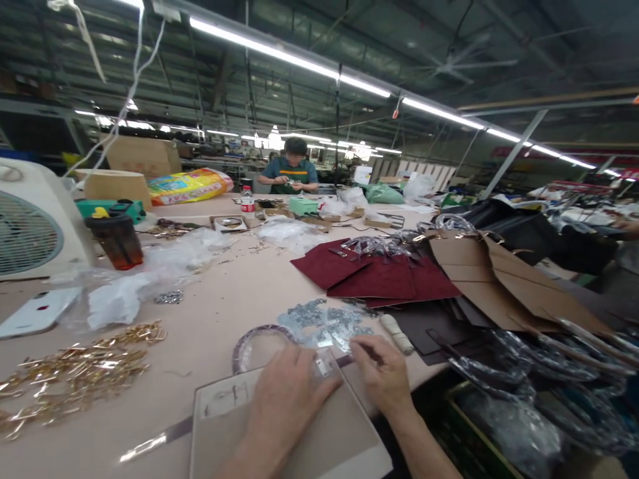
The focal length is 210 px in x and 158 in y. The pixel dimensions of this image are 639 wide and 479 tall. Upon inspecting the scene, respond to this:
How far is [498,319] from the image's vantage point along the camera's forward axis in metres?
0.43

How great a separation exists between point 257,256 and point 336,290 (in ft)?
1.11

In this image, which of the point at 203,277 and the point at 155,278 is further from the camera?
the point at 203,277

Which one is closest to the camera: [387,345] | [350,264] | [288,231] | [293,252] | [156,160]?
[387,345]

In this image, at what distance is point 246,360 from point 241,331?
0.327 feet

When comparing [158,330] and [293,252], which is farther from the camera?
[293,252]

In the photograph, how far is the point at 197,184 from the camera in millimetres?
1426

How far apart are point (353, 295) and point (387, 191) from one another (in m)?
1.67

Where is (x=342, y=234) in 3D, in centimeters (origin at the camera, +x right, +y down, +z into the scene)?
(11.7, -3.1, 104.5)

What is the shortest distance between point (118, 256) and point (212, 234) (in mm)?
294

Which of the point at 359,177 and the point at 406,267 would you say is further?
the point at 359,177

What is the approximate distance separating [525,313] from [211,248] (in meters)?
0.94

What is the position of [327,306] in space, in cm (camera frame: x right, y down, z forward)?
(2.1, 22.9, 53.7)

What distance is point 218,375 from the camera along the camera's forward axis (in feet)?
1.18

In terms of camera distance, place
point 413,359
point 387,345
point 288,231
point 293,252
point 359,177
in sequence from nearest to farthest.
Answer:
point 387,345 < point 413,359 < point 293,252 < point 288,231 < point 359,177

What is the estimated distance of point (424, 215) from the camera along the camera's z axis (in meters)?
1.72

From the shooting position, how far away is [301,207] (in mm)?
1142

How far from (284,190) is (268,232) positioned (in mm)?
1226

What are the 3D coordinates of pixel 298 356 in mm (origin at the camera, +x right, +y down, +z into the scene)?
(-33, 247, 332)

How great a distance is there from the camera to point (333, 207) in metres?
1.30

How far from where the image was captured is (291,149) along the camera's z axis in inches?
72.28

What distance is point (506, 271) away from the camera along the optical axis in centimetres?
55.7

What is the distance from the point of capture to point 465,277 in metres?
0.58
